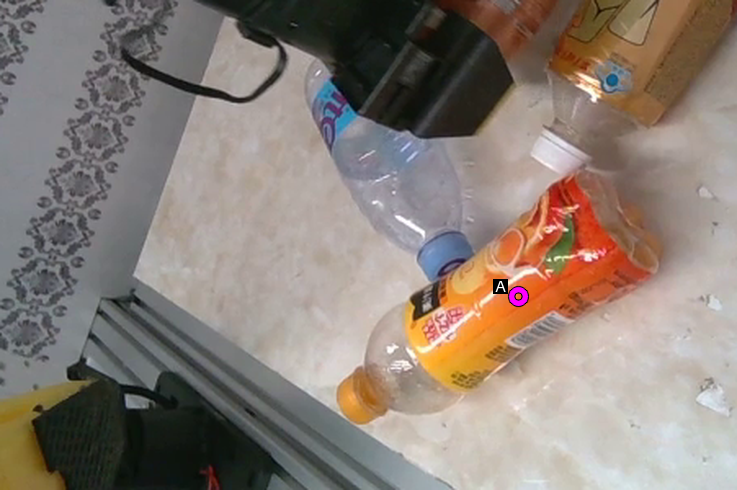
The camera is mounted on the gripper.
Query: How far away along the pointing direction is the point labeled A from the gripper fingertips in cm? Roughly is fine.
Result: 18 centimeters
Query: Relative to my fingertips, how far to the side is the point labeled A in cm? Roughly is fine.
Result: Right: 4 centimeters
